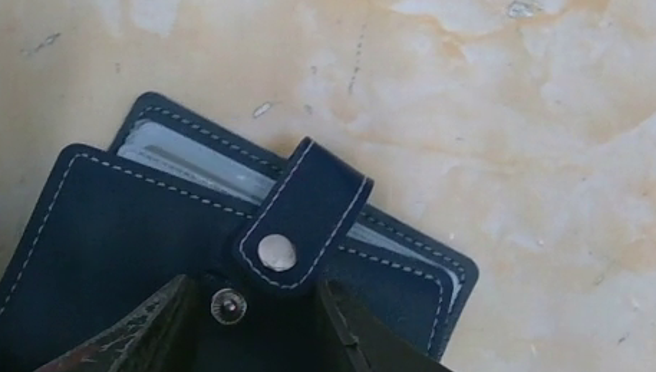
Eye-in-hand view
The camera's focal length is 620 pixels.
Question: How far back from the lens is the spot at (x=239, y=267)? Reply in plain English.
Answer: Approximately 15.0 cm.

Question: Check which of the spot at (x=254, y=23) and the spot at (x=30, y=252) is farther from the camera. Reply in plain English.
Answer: The spot at (x=254, y=23) is further away.

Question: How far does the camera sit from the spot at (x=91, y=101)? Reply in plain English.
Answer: It's about 16.3 cm away.

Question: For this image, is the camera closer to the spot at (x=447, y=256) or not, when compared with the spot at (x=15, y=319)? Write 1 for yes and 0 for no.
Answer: 0

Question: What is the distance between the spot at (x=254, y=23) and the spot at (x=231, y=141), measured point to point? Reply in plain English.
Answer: ~3.7 cm

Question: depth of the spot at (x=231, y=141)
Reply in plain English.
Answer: About 16.4 cm.

